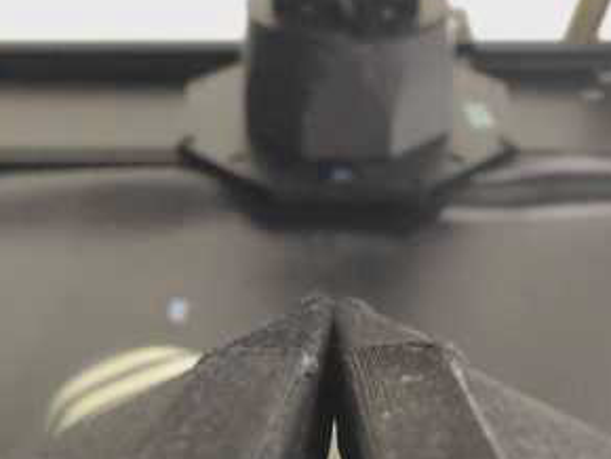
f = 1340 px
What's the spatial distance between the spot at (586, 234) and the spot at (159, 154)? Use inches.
10.9

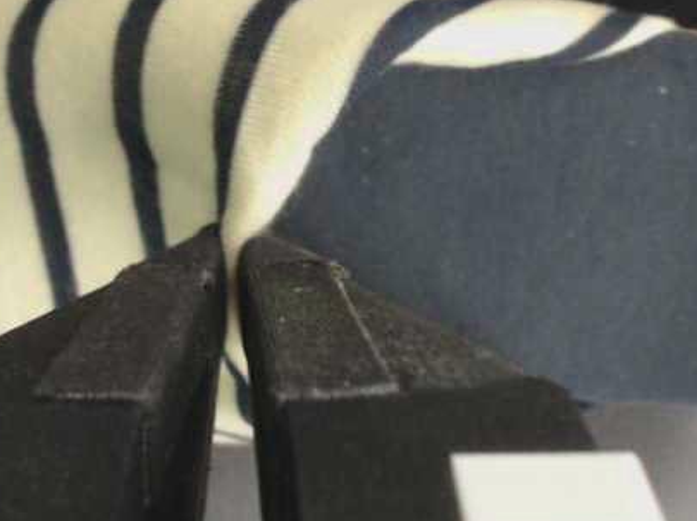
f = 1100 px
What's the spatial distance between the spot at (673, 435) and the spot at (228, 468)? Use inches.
4.1

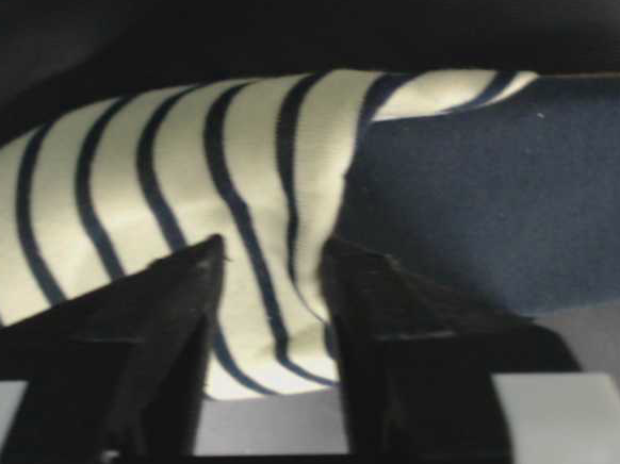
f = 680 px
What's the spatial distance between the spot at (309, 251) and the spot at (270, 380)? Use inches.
2.0

